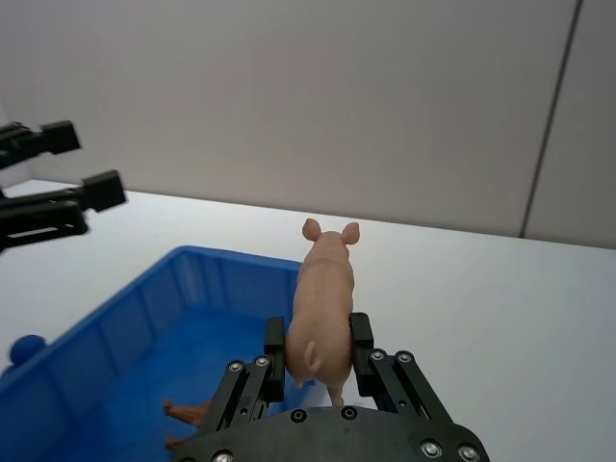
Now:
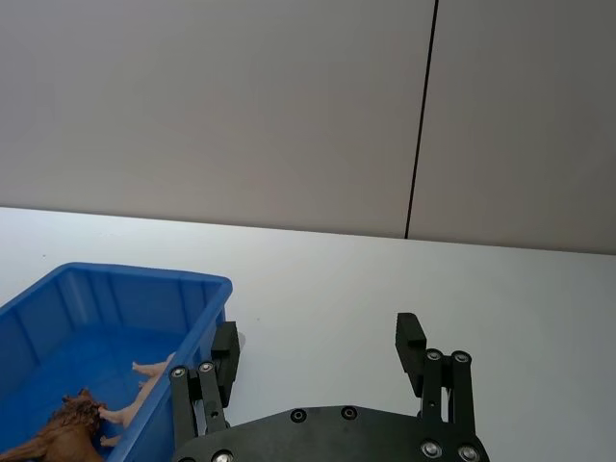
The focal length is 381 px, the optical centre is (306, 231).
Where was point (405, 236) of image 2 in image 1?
[521, 235]
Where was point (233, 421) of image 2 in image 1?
hidden
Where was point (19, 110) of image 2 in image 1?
[140, 101]
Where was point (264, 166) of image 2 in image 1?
[367, 156]
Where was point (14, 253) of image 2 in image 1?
[132, 233]
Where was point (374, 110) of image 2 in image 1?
[497, 93]
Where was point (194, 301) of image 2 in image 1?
hidden
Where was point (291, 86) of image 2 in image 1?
[402, 69]
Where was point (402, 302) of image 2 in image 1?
[523, 310]
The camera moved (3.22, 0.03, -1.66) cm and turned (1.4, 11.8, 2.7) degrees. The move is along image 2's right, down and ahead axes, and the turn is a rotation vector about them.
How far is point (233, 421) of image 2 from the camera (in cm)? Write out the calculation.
In image 1: hidden, so can't triangulate
Depth by eye ≈ 30.0 cm
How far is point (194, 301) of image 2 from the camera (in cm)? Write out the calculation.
In image 1: hidden, so can't triangulate
Depth by eye ≈ 36.1 cm
